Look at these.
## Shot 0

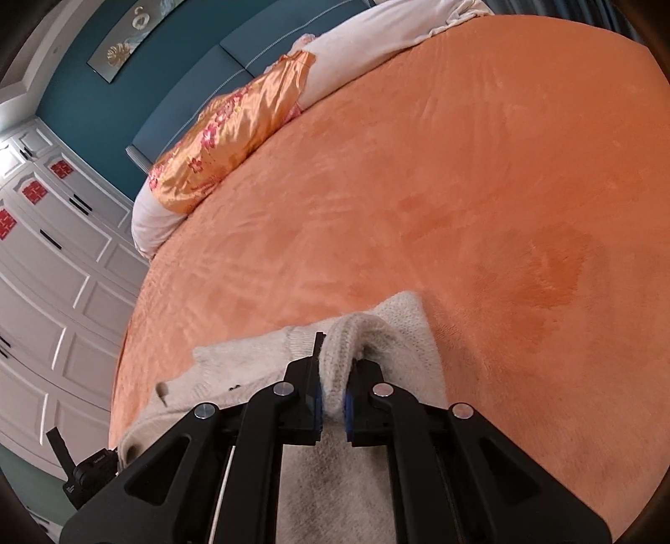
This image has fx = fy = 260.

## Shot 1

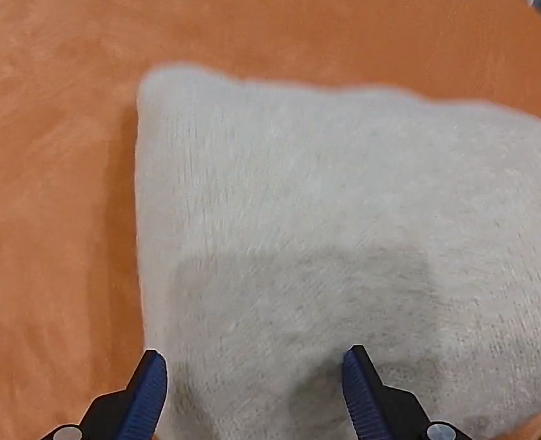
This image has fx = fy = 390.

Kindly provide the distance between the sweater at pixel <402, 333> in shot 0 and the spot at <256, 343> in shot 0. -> about 13.2 cm
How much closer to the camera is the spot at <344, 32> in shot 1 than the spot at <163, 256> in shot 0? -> 34.3 cm
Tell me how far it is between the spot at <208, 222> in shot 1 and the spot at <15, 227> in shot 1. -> about 15.3 cm
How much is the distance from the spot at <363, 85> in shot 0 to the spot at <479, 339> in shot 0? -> about 58.4 cm
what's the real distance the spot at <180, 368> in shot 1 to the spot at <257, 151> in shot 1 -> about 11.2 cm
